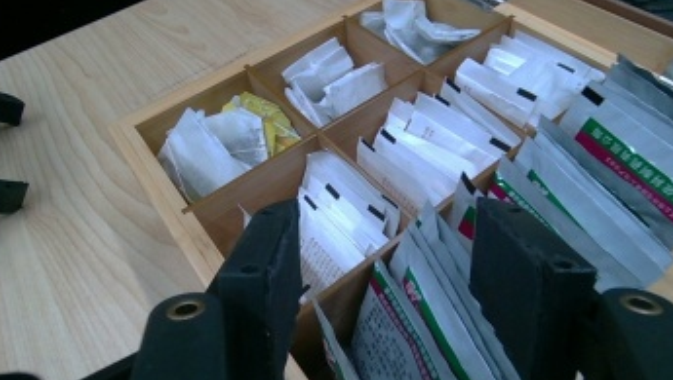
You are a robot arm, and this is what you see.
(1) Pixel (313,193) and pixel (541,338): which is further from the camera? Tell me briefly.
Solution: Pixel (313,193).
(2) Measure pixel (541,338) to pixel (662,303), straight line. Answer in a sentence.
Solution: My estimate is 1.9 cm.
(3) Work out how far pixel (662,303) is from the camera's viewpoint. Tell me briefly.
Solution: Estimated at 6.3 cm.
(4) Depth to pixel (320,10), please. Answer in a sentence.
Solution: Its depth is about 41.0 cm.
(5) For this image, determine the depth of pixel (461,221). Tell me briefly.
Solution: Looks like 16.4 cm.
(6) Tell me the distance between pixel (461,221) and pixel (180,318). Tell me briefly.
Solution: Roughly 12.4 cm in a straight line.
